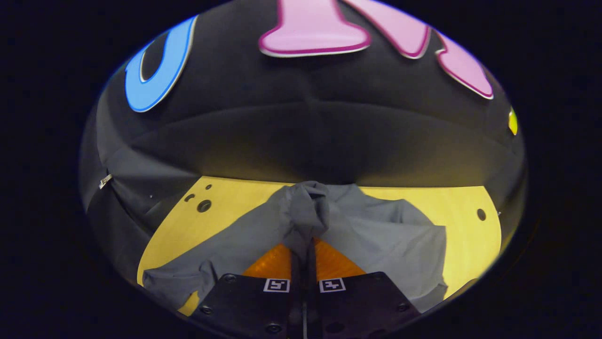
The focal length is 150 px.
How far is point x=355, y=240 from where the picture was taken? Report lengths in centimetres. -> 19.2 centimetres
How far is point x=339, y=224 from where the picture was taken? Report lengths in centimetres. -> 21.2 centimetres
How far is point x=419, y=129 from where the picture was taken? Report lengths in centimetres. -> 17.7 centimetres
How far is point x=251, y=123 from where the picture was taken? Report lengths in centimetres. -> 22.6 centimetres
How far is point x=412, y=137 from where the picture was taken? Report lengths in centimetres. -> 19.5 centimetres
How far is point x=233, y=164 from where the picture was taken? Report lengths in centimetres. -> 35.7 centimetres
